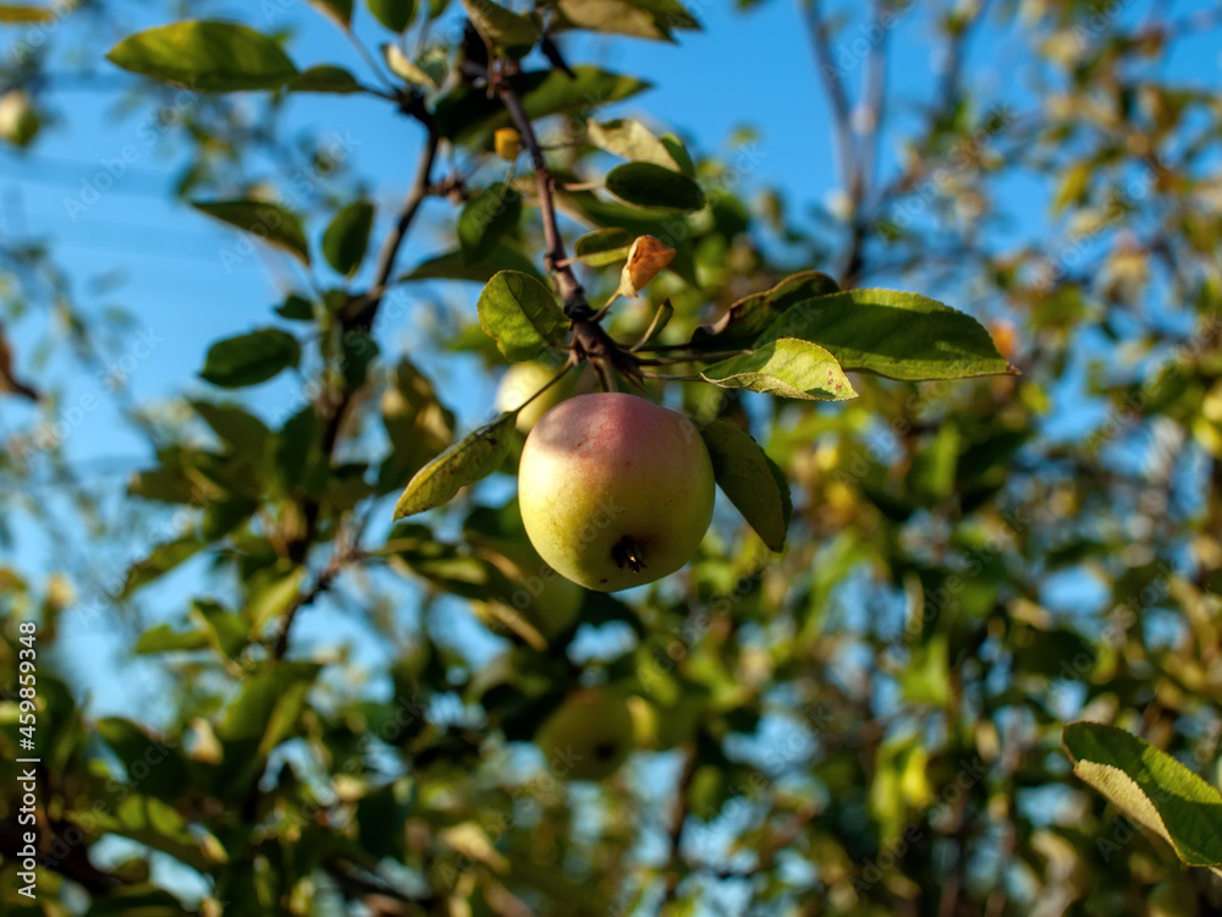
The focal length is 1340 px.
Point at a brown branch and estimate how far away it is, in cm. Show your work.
Pixel: (346, 393)
Endpoints: (278, 657), (424, 114)
Size in pixels = √((424 − 278)² + (657 − 114)²) = 562 px
True size ≈ 20.7 cm
Distance from the camera = focal length × true size ÷ size in pixels = 1340 × 20.7 ÷ 562 = 49.4 cm
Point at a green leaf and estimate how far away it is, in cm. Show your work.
Pixel: (892, 336)
Endpoints: (780, 317), (1017, 371)
Size in pixels = √((1017 − 780)² + (371 − 317)²) = 243 px
True size ≈ 6.4 cm
Distance from the camera = focal length × true size ÷ size in pixels = 1340 × 6.4 ÷ 243 = 35.3 cm
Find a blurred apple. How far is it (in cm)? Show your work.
Pixel: (588, 735)
Endpoints: (551, 764), (626, 703)
Size in pixels = √((626 − 551)² + (764 − 703)²) = 97 px
True size ≈ 4.6 cm
Distance from the camera = focal length × true size ÷ size in pixels = 1340 × 4.6 ÷ 97 = 63.5 cm
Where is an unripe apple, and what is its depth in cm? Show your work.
Pixel: (614, 490)
Endpoints: (545, 415), (684, 561)
Size in pixels = √((684 − 545)² + (561 − 415)²) = 202 px
True size ≈ 5.3 cm
Distance from the camera = focal length × true size ÷ size in pixels = 1340 × 5.3 ÷ 202 = 35.2 cm
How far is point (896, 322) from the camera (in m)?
0.353
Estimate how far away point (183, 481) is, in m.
0.542
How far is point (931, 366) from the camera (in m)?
0.346
